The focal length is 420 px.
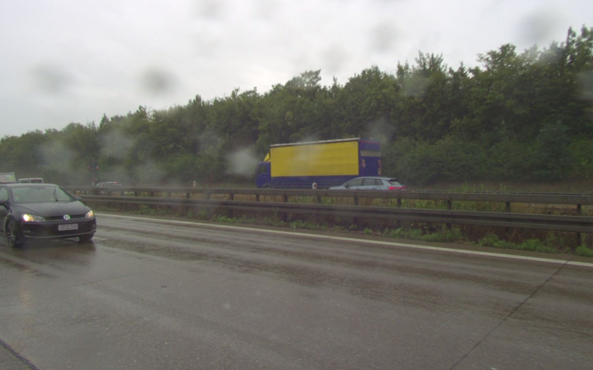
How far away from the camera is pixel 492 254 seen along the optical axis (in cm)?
926

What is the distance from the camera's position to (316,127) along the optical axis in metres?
47.2

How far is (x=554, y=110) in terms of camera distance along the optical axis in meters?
32.0

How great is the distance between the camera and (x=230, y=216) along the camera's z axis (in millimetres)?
15325

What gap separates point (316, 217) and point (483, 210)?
4704mm

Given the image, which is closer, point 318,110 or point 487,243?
point 487,243

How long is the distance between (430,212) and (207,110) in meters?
55.2

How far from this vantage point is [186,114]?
65960 millimetres

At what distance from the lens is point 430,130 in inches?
1522

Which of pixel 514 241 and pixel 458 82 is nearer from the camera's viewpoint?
pixel 514 241

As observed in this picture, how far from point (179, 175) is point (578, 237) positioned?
51703 mm

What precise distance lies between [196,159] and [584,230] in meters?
53.3

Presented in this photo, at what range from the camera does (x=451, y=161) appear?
3402 centimetres

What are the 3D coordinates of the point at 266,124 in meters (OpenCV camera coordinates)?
(-3.67, -7.24, 51.86)

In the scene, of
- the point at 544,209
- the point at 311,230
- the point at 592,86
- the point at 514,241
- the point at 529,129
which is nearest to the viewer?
the point at 514,241

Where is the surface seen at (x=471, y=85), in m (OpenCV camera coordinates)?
(14.55, -8.15, 35.64)

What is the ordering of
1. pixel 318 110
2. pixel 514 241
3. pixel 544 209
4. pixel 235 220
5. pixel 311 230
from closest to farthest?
pixel 514 241, pixel 544 209, pixel 311 230, pixel 235 220, pixel 318 110

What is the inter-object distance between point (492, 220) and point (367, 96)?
110 ft

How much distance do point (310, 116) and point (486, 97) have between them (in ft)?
57.8

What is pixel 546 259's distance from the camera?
28.2 ft

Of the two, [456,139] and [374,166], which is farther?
[456,139]

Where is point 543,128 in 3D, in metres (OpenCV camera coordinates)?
(19.09, -4.25, 33.22)

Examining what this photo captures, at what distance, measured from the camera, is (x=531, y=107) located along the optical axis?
3500 centimetres
